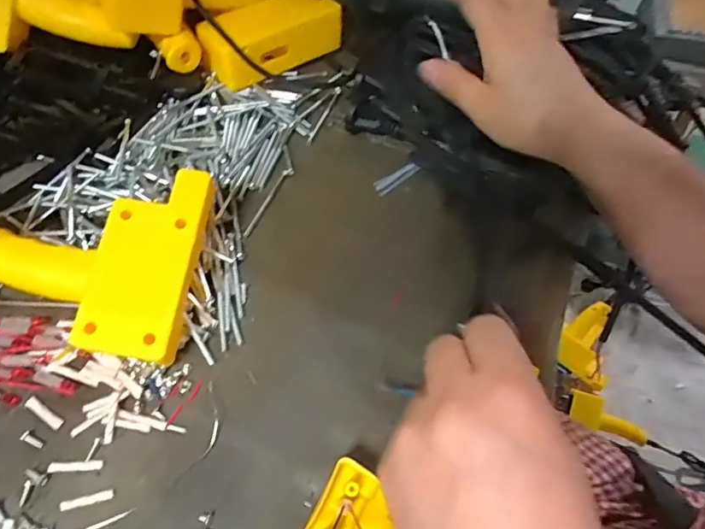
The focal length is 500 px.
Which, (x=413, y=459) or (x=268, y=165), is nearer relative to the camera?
(x=413, y=459)

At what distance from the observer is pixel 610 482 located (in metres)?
0.42

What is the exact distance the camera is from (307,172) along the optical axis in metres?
0.42

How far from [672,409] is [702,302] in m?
1.00

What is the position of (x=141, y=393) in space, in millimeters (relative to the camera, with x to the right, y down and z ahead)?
(-130, 79, 298)

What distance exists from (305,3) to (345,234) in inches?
10.18

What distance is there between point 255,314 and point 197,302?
0.04 meters

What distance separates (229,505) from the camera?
27.3 centimetres

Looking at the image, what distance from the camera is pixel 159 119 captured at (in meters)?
0.42

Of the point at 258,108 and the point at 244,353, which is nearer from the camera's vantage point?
the point at 244,353

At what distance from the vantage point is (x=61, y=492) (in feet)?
0.87

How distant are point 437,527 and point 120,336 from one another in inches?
8.26

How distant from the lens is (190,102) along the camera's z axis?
0.44 m

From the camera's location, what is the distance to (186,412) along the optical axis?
0.30 meters

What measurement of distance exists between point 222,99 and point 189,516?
0.34 metres

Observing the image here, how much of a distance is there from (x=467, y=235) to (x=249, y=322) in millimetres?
175

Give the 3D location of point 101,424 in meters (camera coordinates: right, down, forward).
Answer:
(-0.149, 0.095, 0.286)

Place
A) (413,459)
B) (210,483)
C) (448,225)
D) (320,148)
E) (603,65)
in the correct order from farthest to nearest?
(603,65) > (320,148) > (448,225) > (210,483) > (413,459)

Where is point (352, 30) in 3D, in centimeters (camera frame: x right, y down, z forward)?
(-0.1, -22.1, 47.7)

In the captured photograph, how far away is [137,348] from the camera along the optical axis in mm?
288

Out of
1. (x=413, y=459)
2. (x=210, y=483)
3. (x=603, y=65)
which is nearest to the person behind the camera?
(x=413, y=459)

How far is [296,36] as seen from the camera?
467 millimetres
